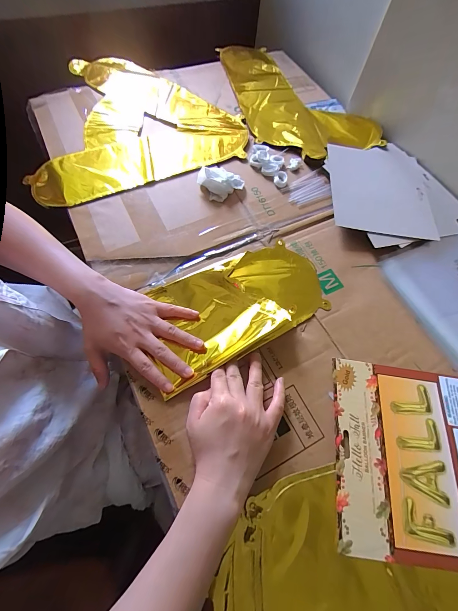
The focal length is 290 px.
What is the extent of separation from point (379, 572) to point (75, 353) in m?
0.426

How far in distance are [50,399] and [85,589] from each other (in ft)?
1.323

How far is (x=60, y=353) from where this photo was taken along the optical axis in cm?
38.7

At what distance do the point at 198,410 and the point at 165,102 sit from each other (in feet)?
1.957

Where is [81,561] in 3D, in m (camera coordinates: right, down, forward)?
(-0.270, 0.469, 0.527)

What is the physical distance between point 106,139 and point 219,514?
57.6 centimetres

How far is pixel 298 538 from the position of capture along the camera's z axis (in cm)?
27.9

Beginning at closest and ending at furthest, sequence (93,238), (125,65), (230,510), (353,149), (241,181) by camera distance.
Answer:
(230,510) → (93,238) → (241,181) → (353,149) → (125,65)

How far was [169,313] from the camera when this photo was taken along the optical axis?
14.41 inches

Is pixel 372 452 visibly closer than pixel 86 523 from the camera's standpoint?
Yes

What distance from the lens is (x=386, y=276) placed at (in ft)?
1.390

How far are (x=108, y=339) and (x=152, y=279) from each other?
0.352ft

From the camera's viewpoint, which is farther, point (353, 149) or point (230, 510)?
point (353, 149)

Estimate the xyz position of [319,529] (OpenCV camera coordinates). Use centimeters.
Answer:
(8.9, 22.0, 28.2)

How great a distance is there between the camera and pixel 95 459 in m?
0.410

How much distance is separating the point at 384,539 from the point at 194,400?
22.8 centimetres

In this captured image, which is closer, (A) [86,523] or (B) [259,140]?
(A) [86,523]

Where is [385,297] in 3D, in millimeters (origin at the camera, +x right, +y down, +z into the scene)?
(224, -12, 410)

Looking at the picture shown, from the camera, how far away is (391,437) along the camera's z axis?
32.2 centimetres

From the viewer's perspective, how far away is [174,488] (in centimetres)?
29.5

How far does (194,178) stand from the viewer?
1.569 ft

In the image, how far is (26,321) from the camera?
12.50 inches

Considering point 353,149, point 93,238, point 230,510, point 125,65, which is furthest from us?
point 125,65
